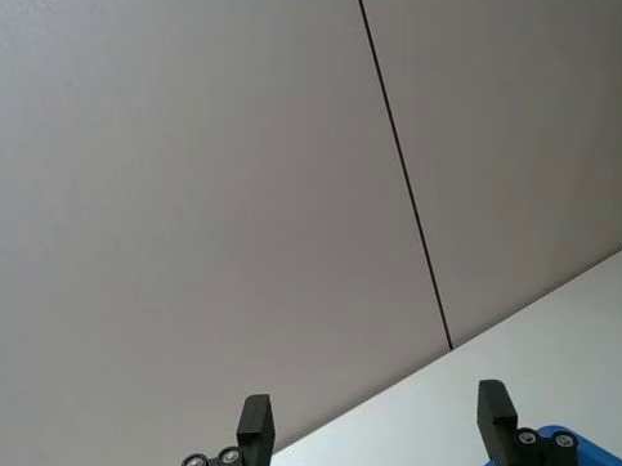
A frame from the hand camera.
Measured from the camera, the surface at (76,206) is 43.5 centimeters away.
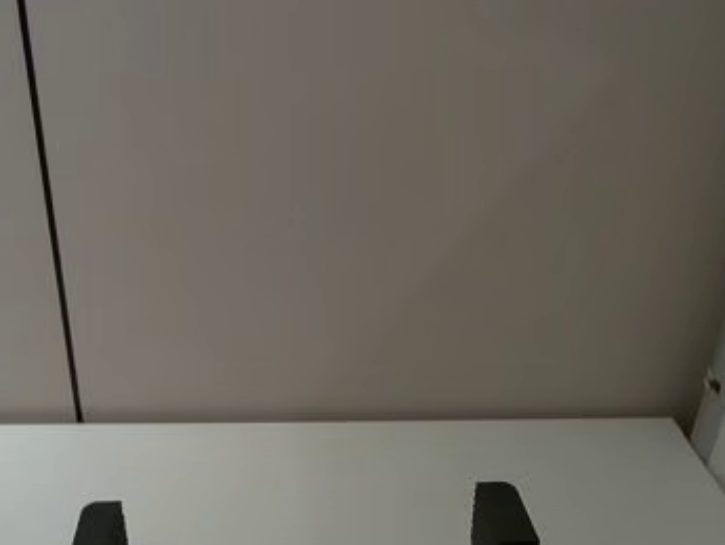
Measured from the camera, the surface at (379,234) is 53.3 centimeters away.
